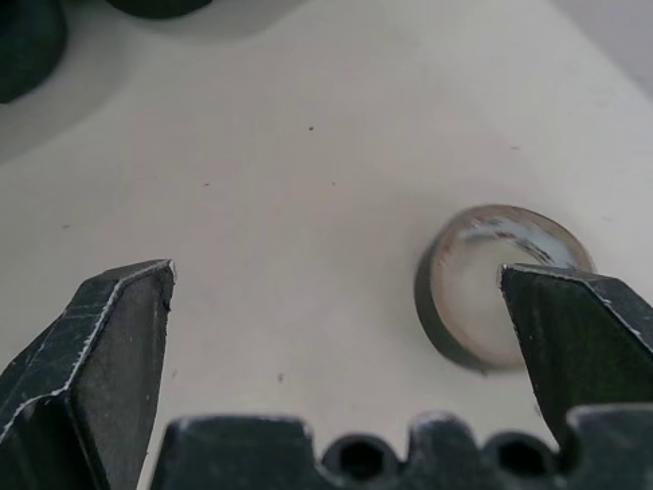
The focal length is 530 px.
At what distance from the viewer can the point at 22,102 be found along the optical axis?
0.176m

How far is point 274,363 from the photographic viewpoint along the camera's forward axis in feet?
0.506

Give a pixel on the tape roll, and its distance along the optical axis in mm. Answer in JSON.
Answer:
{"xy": [469, 279], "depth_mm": 166}

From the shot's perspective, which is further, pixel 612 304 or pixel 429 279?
pixel 429 279

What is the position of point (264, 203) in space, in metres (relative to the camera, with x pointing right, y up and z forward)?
(-0.020, 0.013, 0.172)

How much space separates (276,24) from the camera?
19.5 centimetres

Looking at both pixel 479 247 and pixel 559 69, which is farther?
pixel 559 69

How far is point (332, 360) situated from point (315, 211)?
0.159ft

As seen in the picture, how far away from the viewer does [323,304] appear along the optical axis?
16.3cm

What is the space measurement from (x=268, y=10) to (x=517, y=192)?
111mm

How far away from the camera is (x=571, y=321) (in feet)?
0.268

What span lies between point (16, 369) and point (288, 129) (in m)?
0.135

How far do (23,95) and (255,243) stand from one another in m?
0.096

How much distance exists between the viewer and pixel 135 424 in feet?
0.247

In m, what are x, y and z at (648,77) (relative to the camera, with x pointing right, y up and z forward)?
(0.120, 0.062, 0.203)

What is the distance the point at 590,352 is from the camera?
77 mm

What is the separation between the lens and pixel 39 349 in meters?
0.063

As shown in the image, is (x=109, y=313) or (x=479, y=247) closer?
(x=109, y=313)
